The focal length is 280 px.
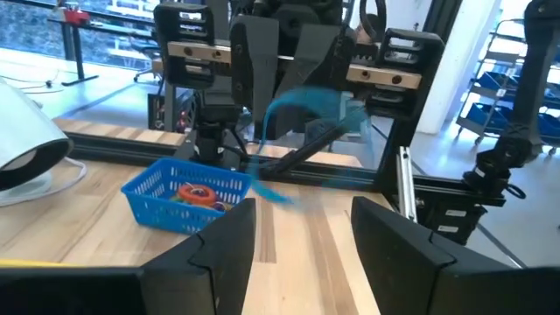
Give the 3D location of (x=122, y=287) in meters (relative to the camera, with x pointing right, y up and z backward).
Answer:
(-0.019, -0.016, -0.034)

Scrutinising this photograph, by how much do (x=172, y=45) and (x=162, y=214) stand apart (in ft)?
0.803

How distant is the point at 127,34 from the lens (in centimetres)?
377.5

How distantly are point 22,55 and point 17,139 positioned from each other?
16.440ft

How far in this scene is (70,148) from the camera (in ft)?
1.360

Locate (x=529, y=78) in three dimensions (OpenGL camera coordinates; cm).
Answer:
(48.4, 16.0, -54.7)

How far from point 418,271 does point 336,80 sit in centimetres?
13.2

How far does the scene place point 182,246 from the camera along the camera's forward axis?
0.066m

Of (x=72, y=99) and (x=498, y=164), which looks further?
(x=72, y=99)

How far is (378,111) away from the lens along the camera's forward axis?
201mm

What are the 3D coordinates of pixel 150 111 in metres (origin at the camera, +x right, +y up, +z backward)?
(-1.096, 0.407, -2.363)

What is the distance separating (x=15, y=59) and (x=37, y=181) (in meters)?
4.950

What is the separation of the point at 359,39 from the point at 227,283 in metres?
0.163

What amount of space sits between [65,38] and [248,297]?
4.862 meters

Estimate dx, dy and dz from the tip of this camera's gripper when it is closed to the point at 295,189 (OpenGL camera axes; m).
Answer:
(0.016, -0.037, -0.437)

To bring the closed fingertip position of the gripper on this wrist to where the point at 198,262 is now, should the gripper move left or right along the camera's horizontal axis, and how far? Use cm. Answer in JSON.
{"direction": "left", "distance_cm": 2.8}

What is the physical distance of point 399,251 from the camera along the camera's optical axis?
0.238 feet

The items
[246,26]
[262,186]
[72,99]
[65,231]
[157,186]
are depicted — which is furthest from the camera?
[72,99]

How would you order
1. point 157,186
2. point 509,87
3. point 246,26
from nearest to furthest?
point 246,26
point 157,186
point 509,87

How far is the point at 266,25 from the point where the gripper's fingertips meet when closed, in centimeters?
11.2

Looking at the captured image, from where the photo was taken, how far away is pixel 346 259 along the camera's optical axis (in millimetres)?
392

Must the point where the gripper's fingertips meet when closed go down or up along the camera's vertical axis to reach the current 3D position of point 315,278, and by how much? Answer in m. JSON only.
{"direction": "down", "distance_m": 0.128}

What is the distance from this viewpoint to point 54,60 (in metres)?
3.888

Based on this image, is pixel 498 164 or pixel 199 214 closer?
pixel 199 214

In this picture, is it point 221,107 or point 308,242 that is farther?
point 221,107

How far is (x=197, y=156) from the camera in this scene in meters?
0.536

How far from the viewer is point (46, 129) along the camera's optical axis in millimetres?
373
